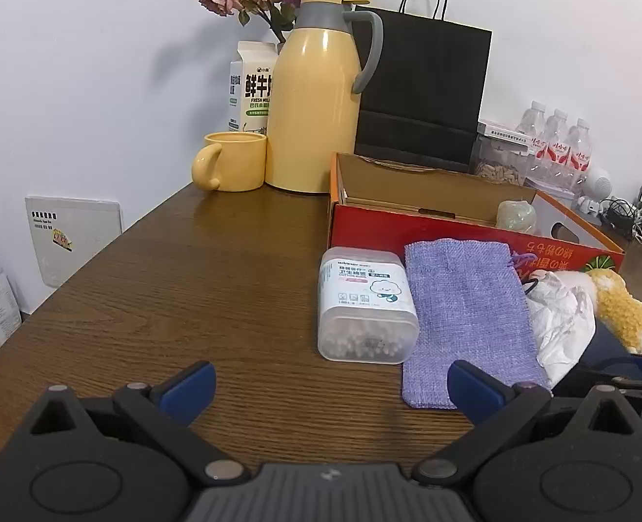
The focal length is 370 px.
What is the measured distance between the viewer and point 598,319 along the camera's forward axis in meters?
0.244

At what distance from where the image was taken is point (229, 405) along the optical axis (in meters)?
0.195

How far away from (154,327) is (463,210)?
45.6cm

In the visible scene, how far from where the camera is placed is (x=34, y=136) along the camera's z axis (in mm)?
803

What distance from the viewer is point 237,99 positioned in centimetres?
57.3

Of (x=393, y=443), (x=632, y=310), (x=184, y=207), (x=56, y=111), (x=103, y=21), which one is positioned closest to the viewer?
(x=393, y=443)

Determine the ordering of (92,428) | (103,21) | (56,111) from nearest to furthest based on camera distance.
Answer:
(92,428), (103,21), (56,111)

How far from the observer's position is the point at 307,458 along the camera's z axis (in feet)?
0.552

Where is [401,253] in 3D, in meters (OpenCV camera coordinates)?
(0.068, -0.007, 0.302)

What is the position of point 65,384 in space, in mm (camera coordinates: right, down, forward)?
(-165, 77, 182)

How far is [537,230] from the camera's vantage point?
0.482 m

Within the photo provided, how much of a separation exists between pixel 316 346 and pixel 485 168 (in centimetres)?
54.1

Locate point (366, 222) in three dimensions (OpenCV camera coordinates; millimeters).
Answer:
(37, -31, 295)

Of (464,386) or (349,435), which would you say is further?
(349,435)

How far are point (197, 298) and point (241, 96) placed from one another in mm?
411

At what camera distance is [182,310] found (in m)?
0.268

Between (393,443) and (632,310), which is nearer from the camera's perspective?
(393,443)

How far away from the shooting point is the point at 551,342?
214mm

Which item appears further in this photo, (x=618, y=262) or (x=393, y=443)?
(x=618, y=262)

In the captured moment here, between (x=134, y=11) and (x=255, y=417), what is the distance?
3.051 feet

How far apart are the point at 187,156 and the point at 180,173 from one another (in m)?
0.046

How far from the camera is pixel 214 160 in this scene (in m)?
0.498

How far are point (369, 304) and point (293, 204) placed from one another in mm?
304
